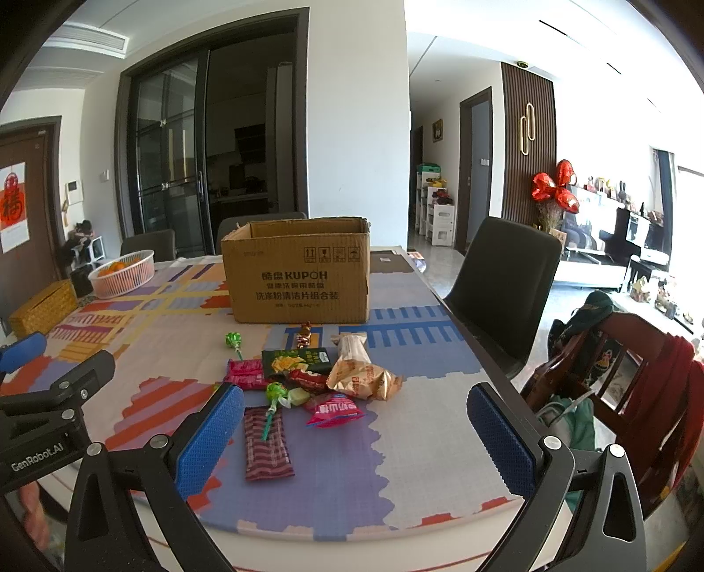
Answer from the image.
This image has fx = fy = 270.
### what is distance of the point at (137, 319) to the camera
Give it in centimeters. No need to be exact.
roughly 46 cm

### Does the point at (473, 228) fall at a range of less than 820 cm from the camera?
yes

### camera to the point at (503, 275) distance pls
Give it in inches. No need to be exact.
roughly 29 in

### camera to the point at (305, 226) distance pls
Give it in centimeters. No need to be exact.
roughly 51 cm

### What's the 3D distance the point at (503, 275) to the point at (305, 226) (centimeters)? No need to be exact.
roughly 60 cm

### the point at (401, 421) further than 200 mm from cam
yes

